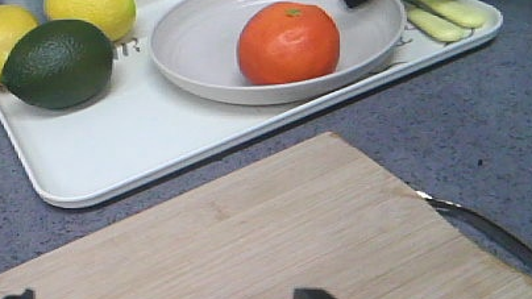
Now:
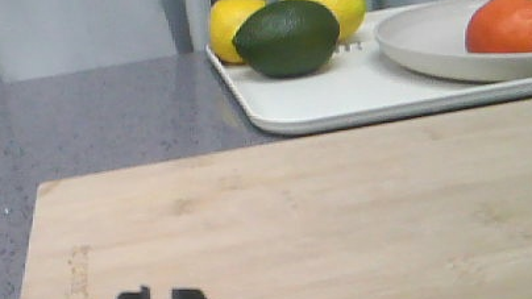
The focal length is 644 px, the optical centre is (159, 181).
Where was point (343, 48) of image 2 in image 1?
[120, 50]
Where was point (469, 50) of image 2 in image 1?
[243, 74]
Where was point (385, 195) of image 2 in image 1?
out of view
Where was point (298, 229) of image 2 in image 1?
out of view
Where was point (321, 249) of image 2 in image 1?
out of view
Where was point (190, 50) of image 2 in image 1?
out of view
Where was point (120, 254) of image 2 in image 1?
out of view
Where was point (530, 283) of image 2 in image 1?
out of view
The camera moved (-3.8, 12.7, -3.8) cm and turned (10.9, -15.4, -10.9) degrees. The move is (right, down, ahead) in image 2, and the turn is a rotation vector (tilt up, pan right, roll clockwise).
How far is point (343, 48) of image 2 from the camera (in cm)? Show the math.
In image 1: (120, 50)
Lens distortion: small
Without the rotation = (120, 50) rotated by (-10.9, 15.4, 10.9) degrees = (308, 184)
Shift in y = 184 - 48 = 136 px
Pixels from centre = 184 - 181 = 3 px
Depth = (focal length × move down - pixels from centre × move ahead) / shift = (644 × 12.7 - 3 × (-3.8)) / 136 = (8178.8 - (-11.4)) / 136 = 8190.2 / 136 = 60.2 cm
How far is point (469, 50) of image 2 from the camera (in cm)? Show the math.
In image 1: (243, 74)
Lens distortion: small
Without the rotation = (243, 74) rotated by (-10.9, 15.4, 10.9) degrees = (436, 230)
Shift in y = 230 - 50 = 180 px
Pixels from centre = 230 - 181 = 49 px
Depth = (focal length × move down - pixels from centre × move ahead) / shift = (644 × 12.7 - 49 × (-3.8)) / 180 = (8178.8 - (-186.2)) / 180 = 8365 / 180 = 46.5 cm
